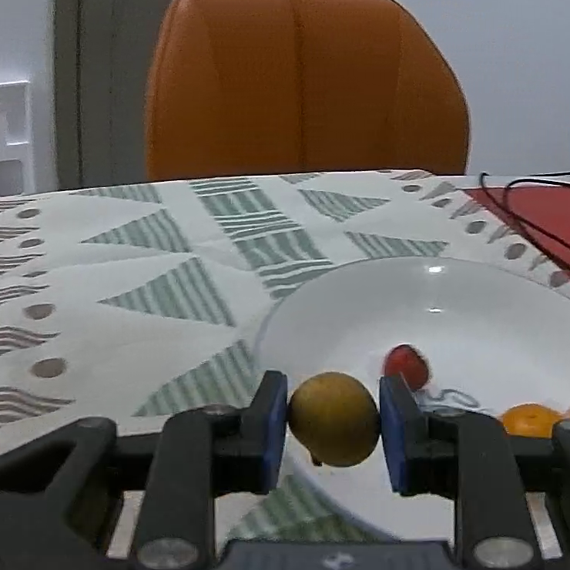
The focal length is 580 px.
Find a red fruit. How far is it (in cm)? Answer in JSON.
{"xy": [400, 356], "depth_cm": 28.5}
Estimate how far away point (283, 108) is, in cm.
75.7
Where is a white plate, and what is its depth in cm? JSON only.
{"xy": [498, 339], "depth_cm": 32.9}
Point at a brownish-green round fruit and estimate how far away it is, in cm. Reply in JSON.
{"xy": [332, 411], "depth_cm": 12.8}
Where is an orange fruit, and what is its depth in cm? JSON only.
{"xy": [528, 418], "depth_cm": 24.1}
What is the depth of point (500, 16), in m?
1.149
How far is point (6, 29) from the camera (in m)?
1.303
